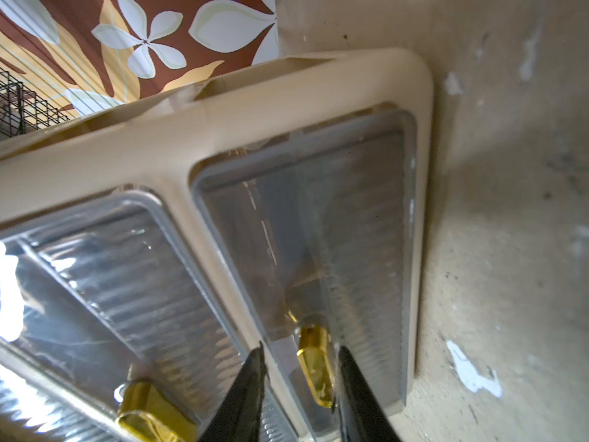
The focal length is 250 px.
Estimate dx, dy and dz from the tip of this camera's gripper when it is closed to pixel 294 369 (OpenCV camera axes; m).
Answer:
(-0.001, 0.015, 0.022)

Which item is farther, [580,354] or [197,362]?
[197,362]

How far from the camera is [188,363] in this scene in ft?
0.331

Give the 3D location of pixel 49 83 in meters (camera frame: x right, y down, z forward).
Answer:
(-0.303, -0.158, 0.308)

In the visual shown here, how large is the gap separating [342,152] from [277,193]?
0.022 meters

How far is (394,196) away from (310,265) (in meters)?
0.036

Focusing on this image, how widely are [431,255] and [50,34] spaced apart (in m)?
0.408

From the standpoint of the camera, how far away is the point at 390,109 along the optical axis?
70mm

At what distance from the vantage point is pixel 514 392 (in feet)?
0.283

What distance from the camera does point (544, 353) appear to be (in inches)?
2.77

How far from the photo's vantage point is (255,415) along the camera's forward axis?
0.251ft

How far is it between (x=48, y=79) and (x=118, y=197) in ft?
1.246

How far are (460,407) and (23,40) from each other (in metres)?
0.476

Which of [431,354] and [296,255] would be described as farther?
[431,354]

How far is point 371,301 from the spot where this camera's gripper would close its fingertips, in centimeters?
3.9

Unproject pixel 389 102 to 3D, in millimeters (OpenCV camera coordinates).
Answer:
(27, -31, 70)

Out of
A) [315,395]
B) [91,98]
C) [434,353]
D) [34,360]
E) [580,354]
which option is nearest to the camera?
[580,354]

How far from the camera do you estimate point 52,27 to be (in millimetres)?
259

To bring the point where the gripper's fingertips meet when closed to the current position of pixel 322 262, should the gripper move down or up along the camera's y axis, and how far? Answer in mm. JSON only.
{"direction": "up", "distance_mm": 36}

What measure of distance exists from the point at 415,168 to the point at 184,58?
0.367 metres

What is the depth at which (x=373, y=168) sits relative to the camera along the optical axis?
3.04 inches

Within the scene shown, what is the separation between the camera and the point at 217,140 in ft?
0.219

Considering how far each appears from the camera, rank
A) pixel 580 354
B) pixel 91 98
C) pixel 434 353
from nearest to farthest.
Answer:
pixel 580 354, pixel 434 353, pixel 91 98

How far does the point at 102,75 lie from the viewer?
0.319 m

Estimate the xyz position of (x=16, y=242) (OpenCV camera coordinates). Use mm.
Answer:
(-74, 5, 66)

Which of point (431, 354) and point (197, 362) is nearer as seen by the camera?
point (197, 362)

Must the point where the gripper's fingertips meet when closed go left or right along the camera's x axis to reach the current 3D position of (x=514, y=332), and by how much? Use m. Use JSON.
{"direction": "right", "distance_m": 0.069}
